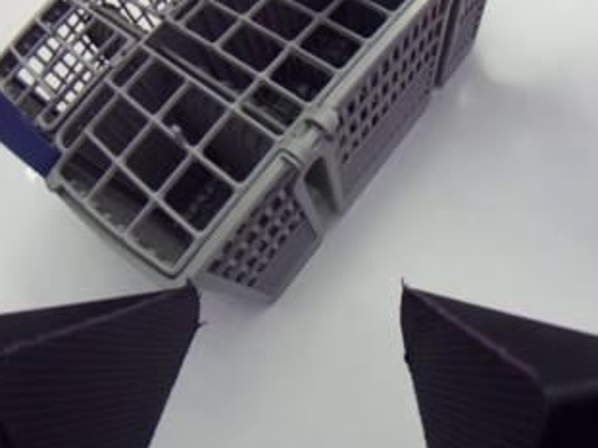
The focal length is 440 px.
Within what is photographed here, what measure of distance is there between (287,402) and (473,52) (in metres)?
0.24

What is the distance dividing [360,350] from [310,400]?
0.04 metres

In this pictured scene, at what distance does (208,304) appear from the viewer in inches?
9.28

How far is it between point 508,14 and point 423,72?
12.3cm

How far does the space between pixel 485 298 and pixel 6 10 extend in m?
0.51

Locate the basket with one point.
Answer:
(268,85)

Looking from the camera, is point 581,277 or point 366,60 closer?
point 366,60

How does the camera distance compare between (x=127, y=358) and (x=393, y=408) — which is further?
(x=393, y=408)

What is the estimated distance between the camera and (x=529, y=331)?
0.06 meters

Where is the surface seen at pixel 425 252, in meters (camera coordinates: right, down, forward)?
(0.067, 0.016, 0.224)

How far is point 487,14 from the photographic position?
0.837ft

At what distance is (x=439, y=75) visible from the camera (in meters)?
0.23

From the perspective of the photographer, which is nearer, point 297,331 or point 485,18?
point 297,331

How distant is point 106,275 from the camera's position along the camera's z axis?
0.25 metres

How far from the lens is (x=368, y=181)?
0.24m

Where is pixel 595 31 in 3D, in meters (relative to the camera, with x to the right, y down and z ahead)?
(0.214, -0.135, 0.240)

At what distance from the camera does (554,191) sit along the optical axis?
220 mm

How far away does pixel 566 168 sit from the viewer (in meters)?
0.22
